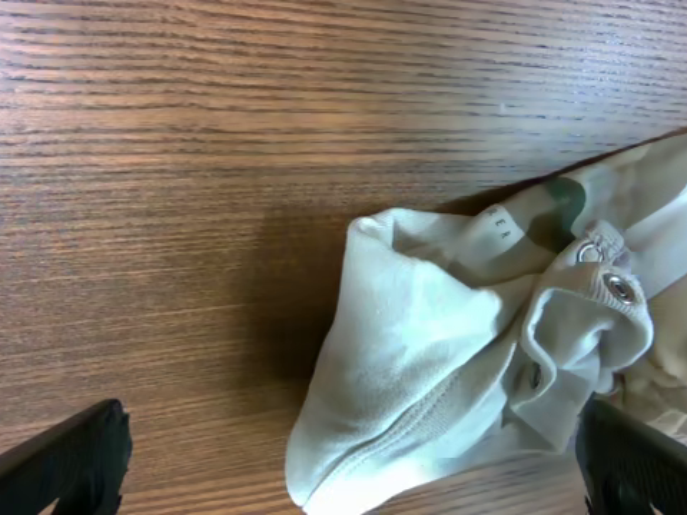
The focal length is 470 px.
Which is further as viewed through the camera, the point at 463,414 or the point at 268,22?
the point at 463,414

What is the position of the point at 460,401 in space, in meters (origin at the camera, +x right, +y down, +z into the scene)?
(0.038, 0.046, 0.148)

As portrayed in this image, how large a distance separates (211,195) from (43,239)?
4.6cm

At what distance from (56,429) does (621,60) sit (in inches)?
7.44

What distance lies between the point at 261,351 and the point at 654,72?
0.170 meters

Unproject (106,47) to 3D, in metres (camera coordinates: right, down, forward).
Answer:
(-0.058, -0.052, 0.116)

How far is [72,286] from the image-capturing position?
0.136 metres

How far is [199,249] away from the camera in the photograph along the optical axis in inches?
5.58

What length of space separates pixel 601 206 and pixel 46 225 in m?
0.181

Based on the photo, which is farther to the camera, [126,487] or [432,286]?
[126,487]

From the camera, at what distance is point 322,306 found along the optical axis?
16.1cm

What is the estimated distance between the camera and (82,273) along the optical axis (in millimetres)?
135

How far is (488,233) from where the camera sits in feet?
0.514

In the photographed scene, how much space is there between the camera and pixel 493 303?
141 millimetres

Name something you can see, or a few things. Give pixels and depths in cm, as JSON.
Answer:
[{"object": "metal snap", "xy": [620, 291], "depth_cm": 14.7}]

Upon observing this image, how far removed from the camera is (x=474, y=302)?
0.453 ft

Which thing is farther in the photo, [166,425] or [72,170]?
[166,425]

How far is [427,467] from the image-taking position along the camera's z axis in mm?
159
